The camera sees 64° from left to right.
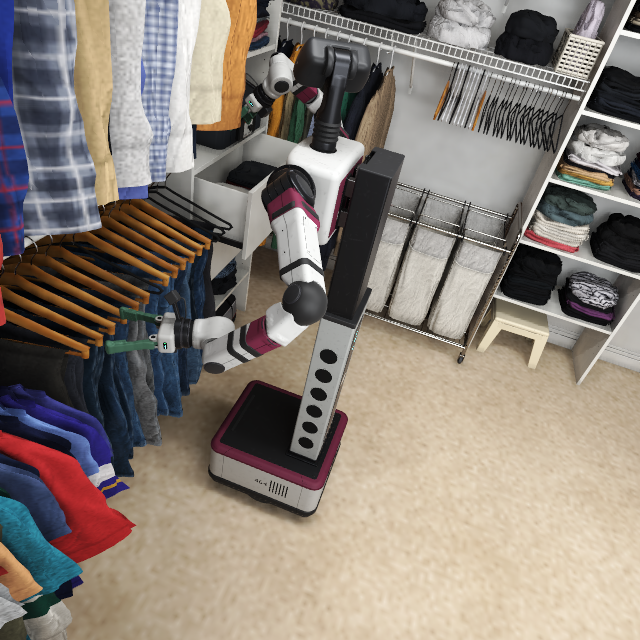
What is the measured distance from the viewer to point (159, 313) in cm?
153.6

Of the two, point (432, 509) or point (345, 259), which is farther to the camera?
point (432, 509)

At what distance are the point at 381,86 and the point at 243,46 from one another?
1116 mm

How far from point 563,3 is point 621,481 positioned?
2.122 meters

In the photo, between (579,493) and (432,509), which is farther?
(579,493)

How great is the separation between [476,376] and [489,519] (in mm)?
854

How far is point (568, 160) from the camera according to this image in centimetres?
226.0

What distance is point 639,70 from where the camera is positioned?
7.362 feet

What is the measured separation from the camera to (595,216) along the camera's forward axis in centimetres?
262.8

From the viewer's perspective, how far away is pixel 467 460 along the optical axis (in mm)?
2248

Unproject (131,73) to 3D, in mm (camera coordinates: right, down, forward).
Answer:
(-320, -418, 866)

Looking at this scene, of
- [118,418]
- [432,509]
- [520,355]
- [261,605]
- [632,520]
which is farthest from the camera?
[520,355]

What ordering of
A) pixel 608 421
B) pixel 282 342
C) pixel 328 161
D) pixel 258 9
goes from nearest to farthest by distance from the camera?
pixel 282 342
pixel 328 161
pixel 258 9
pixel 608 421

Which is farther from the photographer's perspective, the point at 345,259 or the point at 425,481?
the point at 425,481

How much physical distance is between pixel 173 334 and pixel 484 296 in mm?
2180

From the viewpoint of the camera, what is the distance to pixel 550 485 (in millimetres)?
2223

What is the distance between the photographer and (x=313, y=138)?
1.245 m

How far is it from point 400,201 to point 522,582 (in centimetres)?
187.6

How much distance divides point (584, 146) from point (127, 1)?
80.63 inches

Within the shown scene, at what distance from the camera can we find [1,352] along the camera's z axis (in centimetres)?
112.3

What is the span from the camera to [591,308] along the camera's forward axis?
2586 mm

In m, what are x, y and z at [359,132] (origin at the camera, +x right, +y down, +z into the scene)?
(0.171, -0.814, 2.217)

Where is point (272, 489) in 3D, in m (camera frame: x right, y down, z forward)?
(-0.167, 0.597, 1.800)
